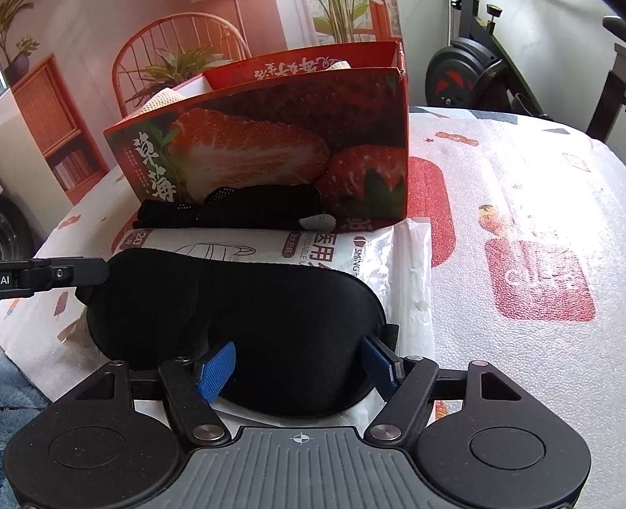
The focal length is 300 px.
### Where along the depth axis is the point at (360, 311), counting from the camera?
16.5 cm

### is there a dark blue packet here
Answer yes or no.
no

### Where in the image do you see a white cartoon-print cover, and how far from the camera (in centimetres)?
(512, 218), 23.6 cm

### depth of the point at (429, 77) relative to the point at (297, 395), how much more
96.0 cm

